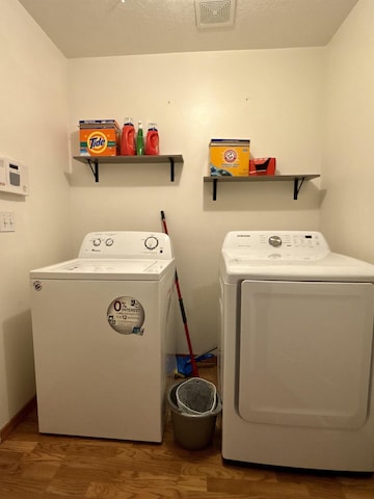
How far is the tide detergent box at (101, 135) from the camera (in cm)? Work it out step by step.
Edge pixels: (78, 137), (119, 137)
Actual span: about 28.6 cm
Apparent span = 119 - 78 = 41 px
Focal length: about 280 px
Distance from the camera = focal length * actual span / apparent span = 280 * 28.6 / 41 = 195.3 cm
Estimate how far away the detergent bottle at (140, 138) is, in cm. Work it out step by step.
Edge pixels: (139, 120), (140, 155)
Actual span: about 24.8 cm
Apparent span = sqrt((140 - 139)^2 + (155 - 120)^2) = 35 px
Distance from the camera = focal length * actual span / apparent span = 280 * 24.8 / 35 = 198.4 cm
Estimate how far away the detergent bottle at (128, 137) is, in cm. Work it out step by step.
Edge pixels: (127, 117), (127, 156)
Actual span: about 27.4 cm
Apparent span = 156 - 117 = 39 px
Distance from the camera = focal length * actual span / apparent span = 280 * 27.4 / 39 = 196.7 cm
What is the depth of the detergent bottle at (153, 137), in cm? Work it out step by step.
Edge pixels: (152, 123), (152, 155)
Actual span: about 23.1 cm
Apparent span = 155 - 123 = 32 px
Distance from the camera = focal length * actual span / apparent span = 280 * 23.1 / 32 = 202.1 cm
